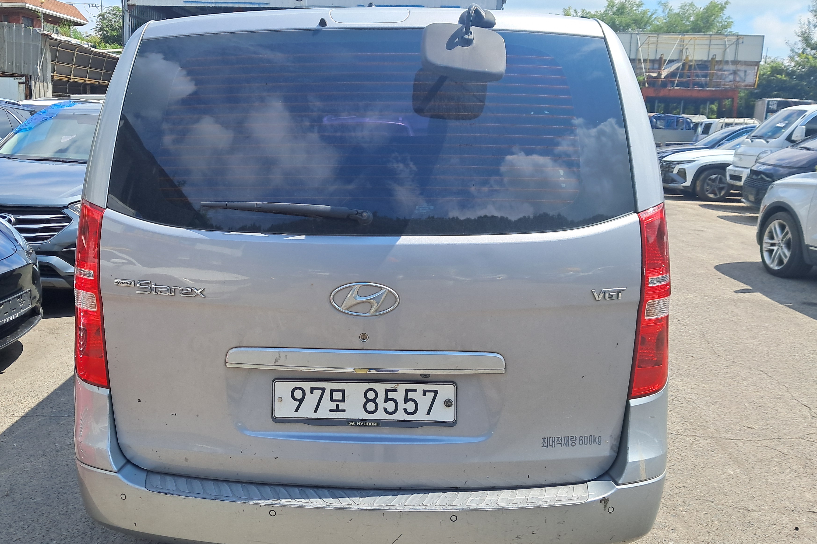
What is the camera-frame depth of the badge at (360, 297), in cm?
208.0
